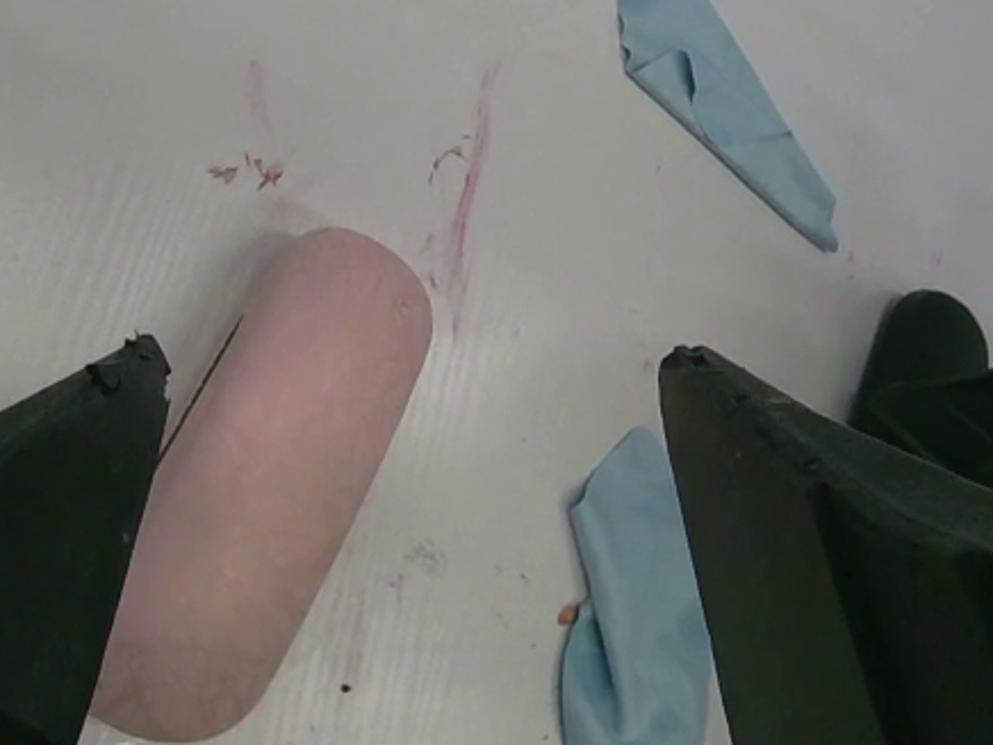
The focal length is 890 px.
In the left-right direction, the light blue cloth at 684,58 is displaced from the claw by 11.3 cm to the right.
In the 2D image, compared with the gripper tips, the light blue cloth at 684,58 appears higher.
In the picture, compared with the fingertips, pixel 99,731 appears lower.
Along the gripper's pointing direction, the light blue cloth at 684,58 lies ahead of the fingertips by 25.3 cm.
